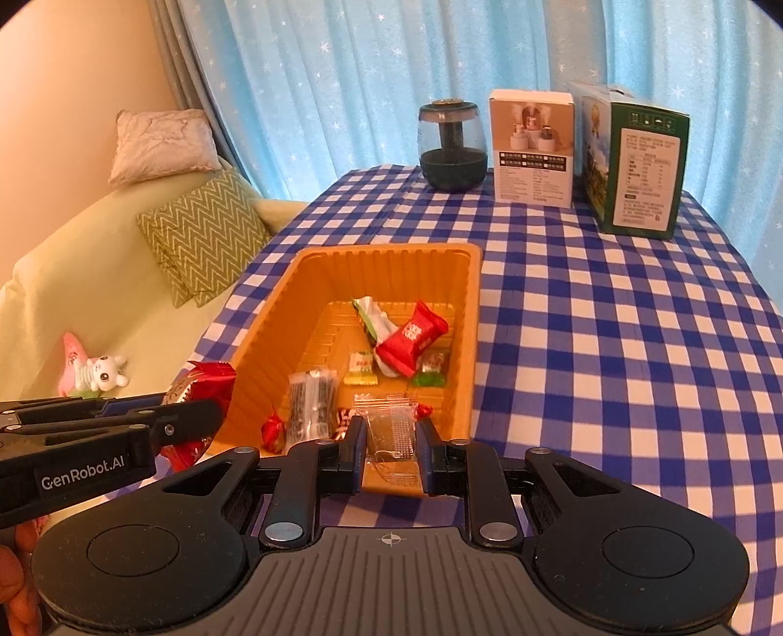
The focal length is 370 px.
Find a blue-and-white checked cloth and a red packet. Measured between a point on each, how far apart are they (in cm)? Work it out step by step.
Blue-and-white checked cloth: at (632, 356), depth ~ 31.4 cm
Red packet: at (401, 350), depth ~ 33.6 cm
Gap in the image plane ~ 23.6 cm
Depth gap = 33.6 - 31.4 = 2.2 cm
Distance = sqrt(gap in the image plane**2 + depth gap**2) = sqrt(23.6**2 + 2.2**2) = 23.7 cm
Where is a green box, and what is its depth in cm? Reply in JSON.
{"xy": [632, 142], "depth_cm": 35.5}
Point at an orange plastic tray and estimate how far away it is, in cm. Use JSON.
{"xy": [308, 325], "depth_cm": 41.1}
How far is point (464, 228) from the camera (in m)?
0.525
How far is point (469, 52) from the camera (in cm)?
63.7
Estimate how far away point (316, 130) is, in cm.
105.0
